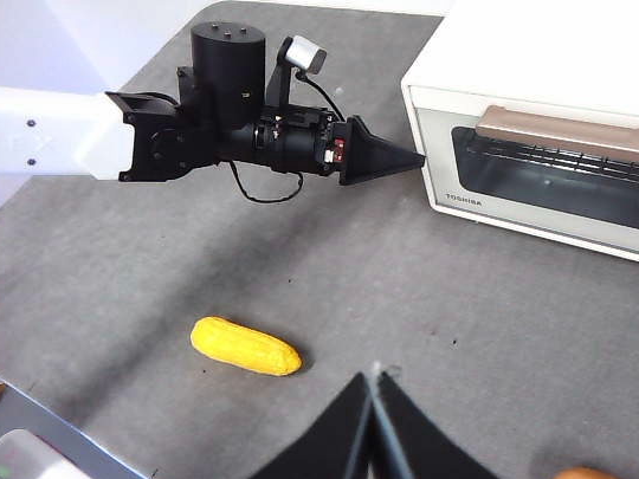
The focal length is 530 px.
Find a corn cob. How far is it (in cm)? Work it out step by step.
Pixel: (247, 348)
Edges: (240, 366), (253, 328)
Apparent size = sqrt((253 - 240)**2 + (366 - 328)**2) = 40 px
Actual size ~ 4.1 cm
Depth = focal length * actual size / apparent size = 530 * 4.1 / 40 = 54.3 cm
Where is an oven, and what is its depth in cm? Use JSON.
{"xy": [576, 59], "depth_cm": 42.9}
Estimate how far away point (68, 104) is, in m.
0.391
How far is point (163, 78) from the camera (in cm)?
95.0
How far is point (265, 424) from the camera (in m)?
0.543
